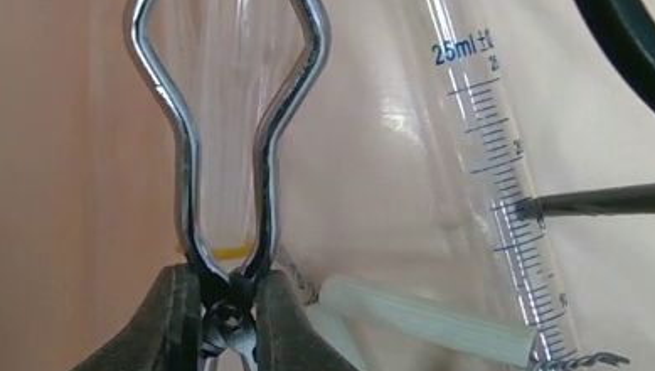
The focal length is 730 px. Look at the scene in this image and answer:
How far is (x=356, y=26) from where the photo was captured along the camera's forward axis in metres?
0.196

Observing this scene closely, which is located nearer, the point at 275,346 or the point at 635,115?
the point at 275,346

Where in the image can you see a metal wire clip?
[226,282]

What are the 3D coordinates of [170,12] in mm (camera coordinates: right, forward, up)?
(-41, 186, 45)

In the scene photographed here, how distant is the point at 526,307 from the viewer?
0.665 ft

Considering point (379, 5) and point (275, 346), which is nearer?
point (275, 346)

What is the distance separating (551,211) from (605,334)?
4.1 cm

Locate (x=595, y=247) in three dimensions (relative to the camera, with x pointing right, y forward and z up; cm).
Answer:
(7.3, 20.7, -1.7)

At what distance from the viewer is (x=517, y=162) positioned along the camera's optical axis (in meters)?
0.200

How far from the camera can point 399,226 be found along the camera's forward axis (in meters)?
0.205

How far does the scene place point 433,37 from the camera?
197mm

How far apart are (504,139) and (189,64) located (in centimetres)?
8.5

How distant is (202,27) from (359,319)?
0.294ft

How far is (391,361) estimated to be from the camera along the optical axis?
211 mm

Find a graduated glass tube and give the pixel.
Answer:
[467, 85]

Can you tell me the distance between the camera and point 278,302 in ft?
0.387

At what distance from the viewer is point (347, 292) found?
0.201 m

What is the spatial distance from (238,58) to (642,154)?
0.364ft
